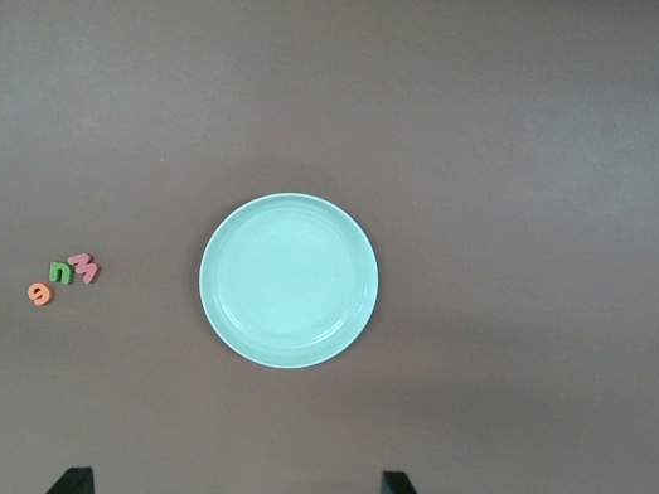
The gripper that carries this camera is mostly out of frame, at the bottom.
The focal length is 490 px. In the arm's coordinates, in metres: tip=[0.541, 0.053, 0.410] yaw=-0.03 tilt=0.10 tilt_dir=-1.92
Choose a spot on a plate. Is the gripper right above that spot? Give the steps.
Plate: pixel (289, 265)
Spot straight below the gripper: (272, 281)
Gap right in the image ≈ 0.019 m
Gap up in the image ≈ 0.019 m
Image right, in the arm's axes = (cos(yaw), sin(yaw)) = (cos(-0.03), sin(-0.03)) = (1.000, -0.030)
Image up, in the arm's axes = (-sin(yaw), cos(yaw)) = (0.030, 1.000)
Move = gap right × image right + gap up × image up = 0.019 × (1.000, -0.030) + 0.019 × (0.030, 1.000) = (0.020, 0.018) m
Target = tip + move = (0.541, 0.053) + (0.020, 0.018) = (0.561, 0.071) m
Length of the move = √(0.020² + 0.018²) = 0.027 m
Lined up (within 0.02 m)? 0.027 ≥ 0.02, so no
